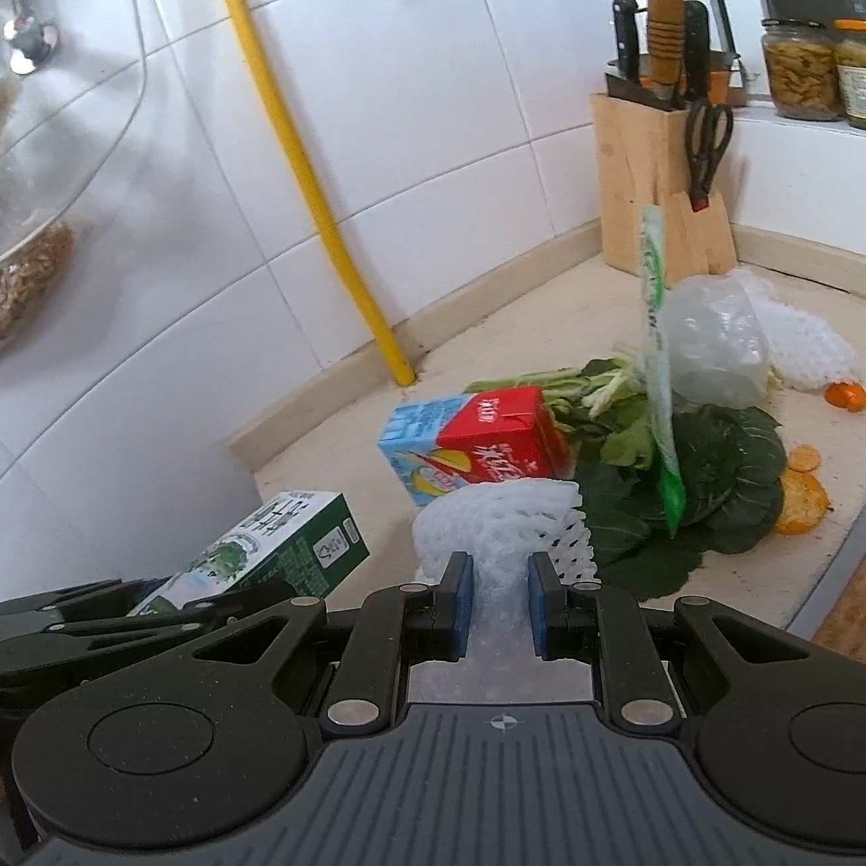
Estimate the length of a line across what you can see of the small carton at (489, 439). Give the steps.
Real size ≈ 11.0 cm
Endpoints: (388, 460), (554, 426)
Apparent size = √((554 − 388)² + (460 − 426)²) = 169 px
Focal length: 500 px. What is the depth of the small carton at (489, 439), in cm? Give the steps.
Distance from the camera = focal length × real size / apparent size = 500 × 11.0 / 169 = 32.5 cm
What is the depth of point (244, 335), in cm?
41.2
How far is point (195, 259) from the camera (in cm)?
35.3
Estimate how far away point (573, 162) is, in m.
0.53
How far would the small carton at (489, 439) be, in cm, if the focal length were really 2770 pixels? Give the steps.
Distance from the camera = focal length × real size / apparent size = 2770 × 11.0 / 169 = 180.3 cm
